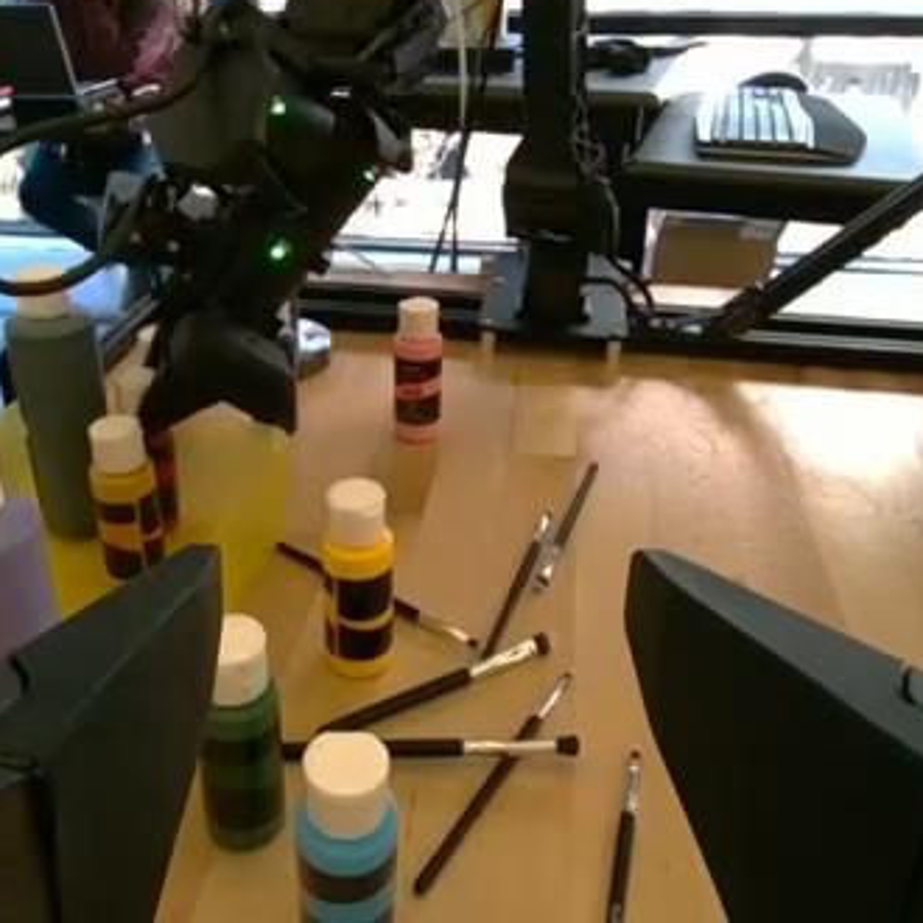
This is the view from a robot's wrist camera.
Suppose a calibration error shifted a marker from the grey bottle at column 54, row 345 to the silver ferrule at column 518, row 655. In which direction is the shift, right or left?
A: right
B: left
A
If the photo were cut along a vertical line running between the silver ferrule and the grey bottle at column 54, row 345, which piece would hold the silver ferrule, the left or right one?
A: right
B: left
A
